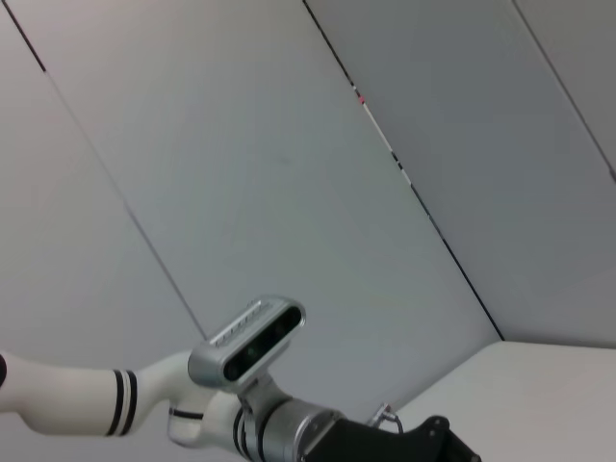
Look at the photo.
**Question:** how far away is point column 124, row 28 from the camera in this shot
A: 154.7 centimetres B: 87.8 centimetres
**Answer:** B

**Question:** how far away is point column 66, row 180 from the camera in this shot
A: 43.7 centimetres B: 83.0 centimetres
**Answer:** B

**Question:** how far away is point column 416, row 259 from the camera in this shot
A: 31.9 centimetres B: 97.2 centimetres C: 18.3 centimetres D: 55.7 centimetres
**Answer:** B

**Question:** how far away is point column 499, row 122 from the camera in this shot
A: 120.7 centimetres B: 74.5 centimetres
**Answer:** B

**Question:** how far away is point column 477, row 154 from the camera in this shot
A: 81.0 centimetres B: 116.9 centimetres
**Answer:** A

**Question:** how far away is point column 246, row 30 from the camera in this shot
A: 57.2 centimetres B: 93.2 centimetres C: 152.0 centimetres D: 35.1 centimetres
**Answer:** B

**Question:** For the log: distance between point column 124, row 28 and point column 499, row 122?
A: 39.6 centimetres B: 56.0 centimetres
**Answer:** B

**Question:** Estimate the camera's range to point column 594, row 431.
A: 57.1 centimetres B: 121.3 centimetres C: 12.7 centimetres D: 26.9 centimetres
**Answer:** A

